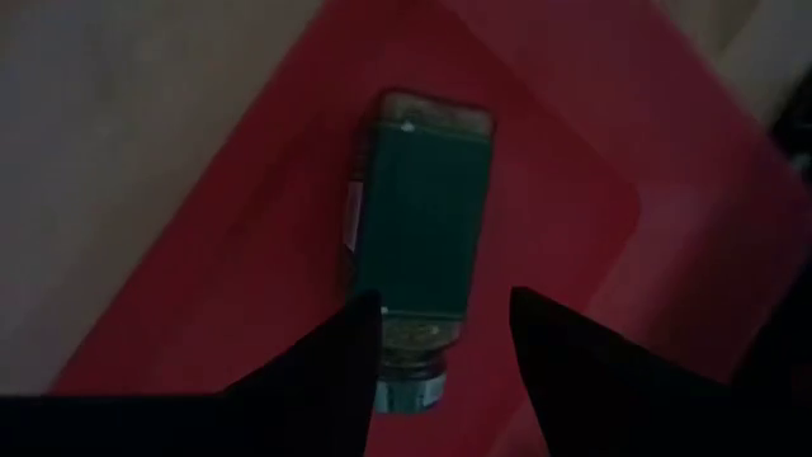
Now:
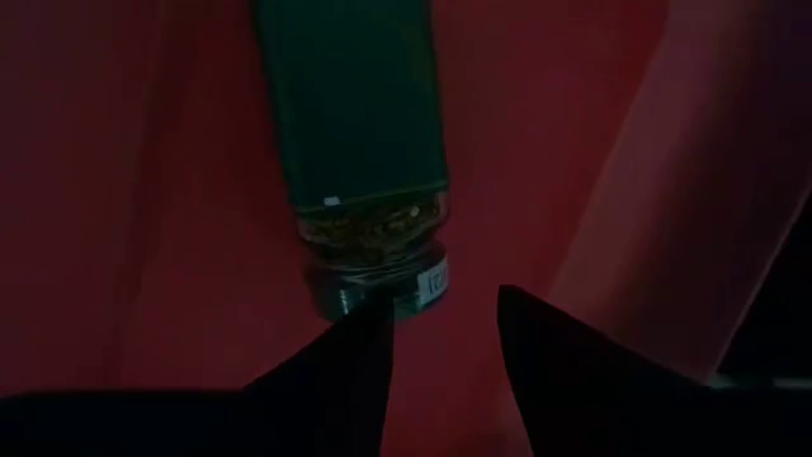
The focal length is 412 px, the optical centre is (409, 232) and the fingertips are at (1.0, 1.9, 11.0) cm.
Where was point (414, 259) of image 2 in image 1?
[424, 367]
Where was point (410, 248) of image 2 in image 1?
[424, 357]
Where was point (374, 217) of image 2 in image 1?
[406, 327]
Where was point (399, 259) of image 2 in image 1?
[414, 364]
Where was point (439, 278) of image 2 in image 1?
[438, 388]
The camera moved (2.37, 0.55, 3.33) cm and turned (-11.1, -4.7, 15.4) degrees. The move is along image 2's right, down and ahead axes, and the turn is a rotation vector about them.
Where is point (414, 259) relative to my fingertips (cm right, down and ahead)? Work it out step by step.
In image 1: (424, 367)
Lens distortion: small
Without the rotation = (424, 367) rotated by (11.1, 4.7, -15.4) degrees = (480, 272)
Parallax in x = 480 - 414 = 66 px
Pixels from centre = 480 - 409 = 71 px
Depth = (focal length * move right - pixels from centre * move ahead) / parallax = (412 * 2.37 - 71 * 3.33) / 66 = (976.44 - 236.43) / 66 = 740.01 / 66 = 11.2 cm
Right of the camera = (x - centre x) * depth / focal length = (414 - 409) * 11.2 / 412 = 0.1 cm
Down from the camera = (y - centre y) * depth / focal length = (259 - 232) * 11.2 / 412 = 0.7 cm
Offset = (right, down, depth) - fingertips = (0.1, 0.7, 11.2) - (1.0, 1.9, 11.0) = (-0.9, -1.2, 0.2) cm
Between the fingers? maybe
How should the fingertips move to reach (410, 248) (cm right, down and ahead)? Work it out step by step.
In image 1: (424, 357)
Lens distortion: small
Without the rotation = (424, 357) rotated by (11.1, 4.7, -15.4) degrees = (478, 263)
Parallax in x = 478 - 410 = 68 px
Pixels from centre = 478 - 409 = 69 px
Depth = (focal length * move right - pixels from centre * move ahead) / parallax = (412 * 2.37 - 69 * 3.33) / 68 = (976.44 - 229.77) / 68 = 746.67 / 68 = 11.0 cm
Right of the camera = (x - centre x) * depth / focal length = (410 - 409) * 11.0 / 412 = 0.0 cm
Down from the camera = (y - centre y) * depth / focal length = (248 - 232) * 11.0 / 412 = 0.4 cm
Offset = (right, down, depth) - fingertips = (0.0, 0.4, 11.0) - (1.0, 1.9, 11.0) = (-1.0, -1.5, 0.0) cm
Between the fingers? maybe
